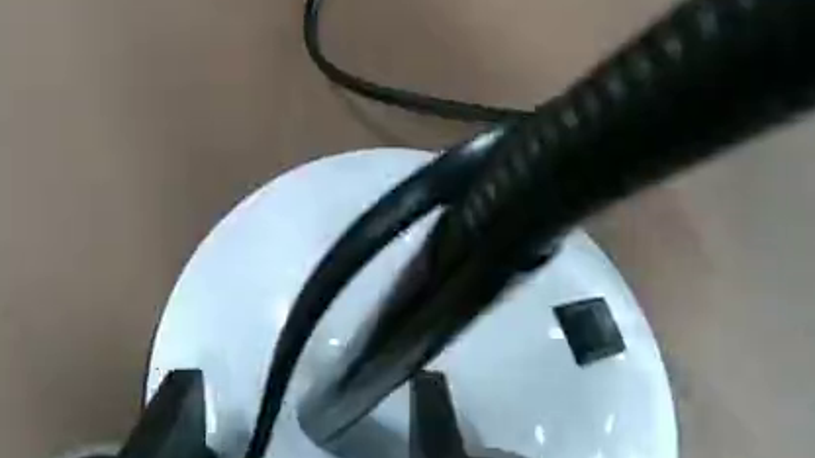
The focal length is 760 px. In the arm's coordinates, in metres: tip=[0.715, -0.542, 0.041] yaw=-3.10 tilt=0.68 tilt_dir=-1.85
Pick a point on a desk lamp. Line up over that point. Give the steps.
Desk lamp: pixel (426, 347)
Spot straight below the gripper: (310, 407)
Offset right in the image ~ 0.004 m
Offset up in the image ~ -0.004 m
Image right, in the arm's axes = (cos(yaw), sin(yaw)) = (cos(-3.10), sin(-3.10)) = (-0.999, -0.042)
Image up, in the arm's axes = (-sin(yaw), cos(yaw)) = (0.042, -0.999)
Move = offset right * image right + offset up * image up = 0.004 * (-0.999, -0.042) + (-0.004) * (0.042, -0.999) = (-0.004, 0.004) m
Target = tip + move = (0.715, -0.542) + (-0.004, 0.004) = (0.711, -0.538) m
Distance to move = sqrt((-0.004)**2 + 0.004**2) = 0.006 m
Lined up already (within 0.02 m)? 0.006 < 0.02, so yes
